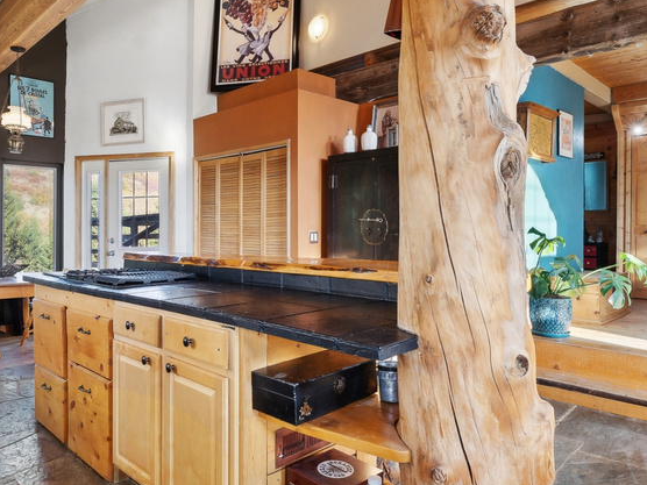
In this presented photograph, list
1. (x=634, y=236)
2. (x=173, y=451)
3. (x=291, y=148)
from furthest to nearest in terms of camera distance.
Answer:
1. (x=634, y=236)
2. (x=291, y=148)
3. (x=173, y=451)

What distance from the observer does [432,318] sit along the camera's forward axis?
58.4 inches

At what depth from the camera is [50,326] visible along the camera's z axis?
9.70 feet

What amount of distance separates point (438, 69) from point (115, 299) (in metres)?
1.76

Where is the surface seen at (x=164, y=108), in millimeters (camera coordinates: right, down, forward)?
(-1850, -1550, 5821)

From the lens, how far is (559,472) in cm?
268

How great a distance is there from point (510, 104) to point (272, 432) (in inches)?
53.0

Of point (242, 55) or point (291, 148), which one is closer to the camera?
point (291, 148)

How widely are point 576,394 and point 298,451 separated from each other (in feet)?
8.04

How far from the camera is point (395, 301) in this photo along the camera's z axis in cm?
211

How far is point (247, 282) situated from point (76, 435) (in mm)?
1255

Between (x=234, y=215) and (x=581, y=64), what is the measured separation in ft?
14.6

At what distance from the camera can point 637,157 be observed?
7298mm

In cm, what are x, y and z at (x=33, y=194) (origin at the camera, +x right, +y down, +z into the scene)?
(-361, -59, 616)

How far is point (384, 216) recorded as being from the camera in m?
4.21

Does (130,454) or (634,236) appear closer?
(130,454)

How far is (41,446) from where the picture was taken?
2.84 meters

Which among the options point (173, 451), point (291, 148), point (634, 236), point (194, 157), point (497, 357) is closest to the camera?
point (497, 357)

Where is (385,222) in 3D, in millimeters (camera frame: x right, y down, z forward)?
(490, -164, 4197)

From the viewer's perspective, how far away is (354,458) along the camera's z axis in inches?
78.7

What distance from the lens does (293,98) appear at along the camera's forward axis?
175 inches

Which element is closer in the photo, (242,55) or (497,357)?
(497,357)

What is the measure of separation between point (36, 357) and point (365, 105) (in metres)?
3.58
